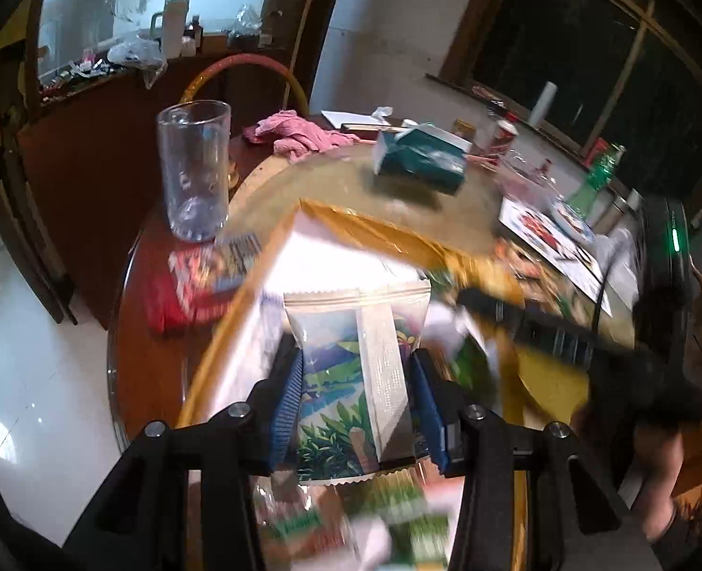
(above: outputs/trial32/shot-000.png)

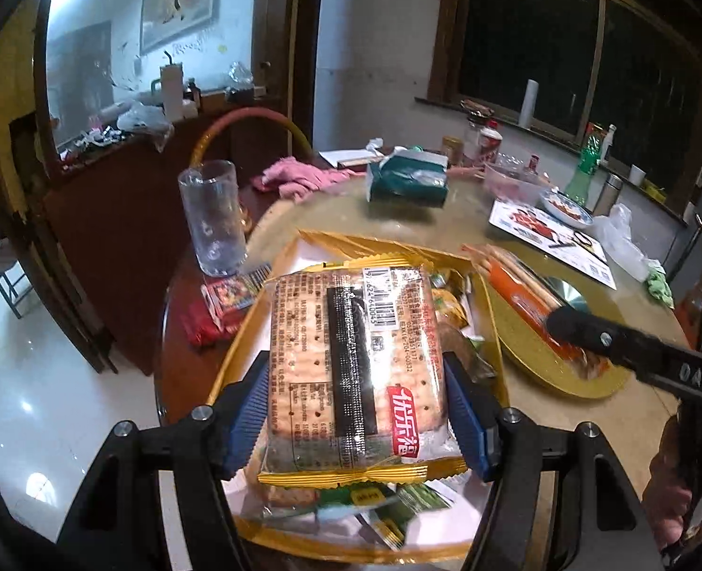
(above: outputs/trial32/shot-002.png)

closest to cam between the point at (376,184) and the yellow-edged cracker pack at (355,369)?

yellow-edged cracker pack at (355,369)

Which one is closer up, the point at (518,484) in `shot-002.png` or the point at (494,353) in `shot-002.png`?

point at (518,484) in `shot-002.png`

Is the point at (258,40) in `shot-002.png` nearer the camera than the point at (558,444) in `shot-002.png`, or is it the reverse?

point at (558,444) in `shot-002.png`

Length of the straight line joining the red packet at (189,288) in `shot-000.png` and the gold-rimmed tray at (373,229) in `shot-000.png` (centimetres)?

18.2

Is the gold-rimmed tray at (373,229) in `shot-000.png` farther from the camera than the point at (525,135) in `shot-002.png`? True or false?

false

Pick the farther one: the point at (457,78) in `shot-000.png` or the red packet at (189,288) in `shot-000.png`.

point at (457,78) in `shot-000.png`

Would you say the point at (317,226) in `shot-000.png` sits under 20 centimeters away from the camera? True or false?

false

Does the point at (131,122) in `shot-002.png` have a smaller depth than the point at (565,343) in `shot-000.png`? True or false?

false

